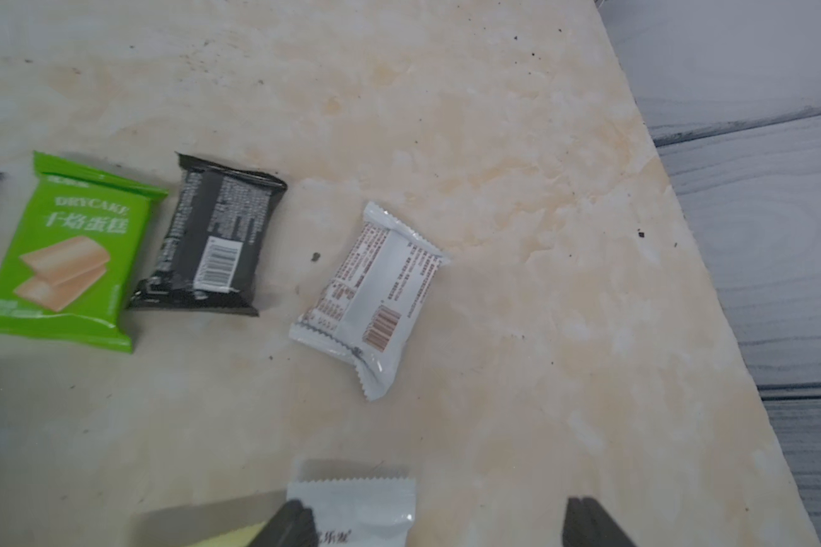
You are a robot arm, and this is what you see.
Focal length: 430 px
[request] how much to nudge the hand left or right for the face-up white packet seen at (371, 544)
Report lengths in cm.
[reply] Maybe 3.0 cm left.
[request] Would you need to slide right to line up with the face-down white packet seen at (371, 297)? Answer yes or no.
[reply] no
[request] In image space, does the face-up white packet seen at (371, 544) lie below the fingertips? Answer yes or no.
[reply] Yes.
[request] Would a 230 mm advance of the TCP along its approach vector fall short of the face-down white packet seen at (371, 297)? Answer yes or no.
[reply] no
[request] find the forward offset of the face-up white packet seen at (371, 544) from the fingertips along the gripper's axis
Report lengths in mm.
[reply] The face-up white packet seen at (371, 544): 42 mm.
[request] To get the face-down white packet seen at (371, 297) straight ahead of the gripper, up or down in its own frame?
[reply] You'd move down.
